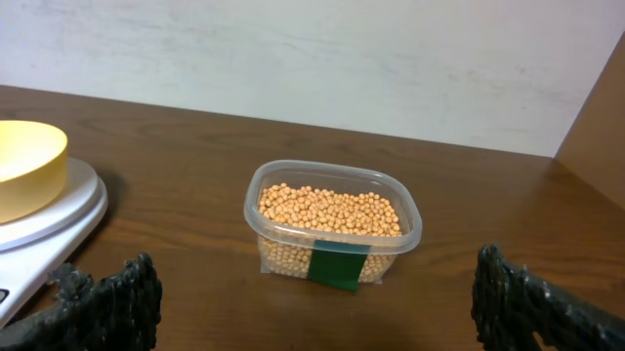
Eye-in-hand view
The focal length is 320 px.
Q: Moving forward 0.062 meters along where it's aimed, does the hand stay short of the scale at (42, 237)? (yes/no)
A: Yes.
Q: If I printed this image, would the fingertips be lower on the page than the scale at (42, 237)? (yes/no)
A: Yes.
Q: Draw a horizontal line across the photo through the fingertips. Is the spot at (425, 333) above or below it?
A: Below.
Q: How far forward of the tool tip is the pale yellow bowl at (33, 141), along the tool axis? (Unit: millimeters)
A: About 216 millimeters.
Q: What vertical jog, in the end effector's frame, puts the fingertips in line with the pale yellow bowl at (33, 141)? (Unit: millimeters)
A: 27 millimeters down.
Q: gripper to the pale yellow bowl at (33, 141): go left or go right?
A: Left.
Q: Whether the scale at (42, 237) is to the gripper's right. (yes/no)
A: No.
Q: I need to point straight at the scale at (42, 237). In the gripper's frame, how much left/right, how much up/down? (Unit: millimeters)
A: 225 millimeters left, 87 millimeters down.
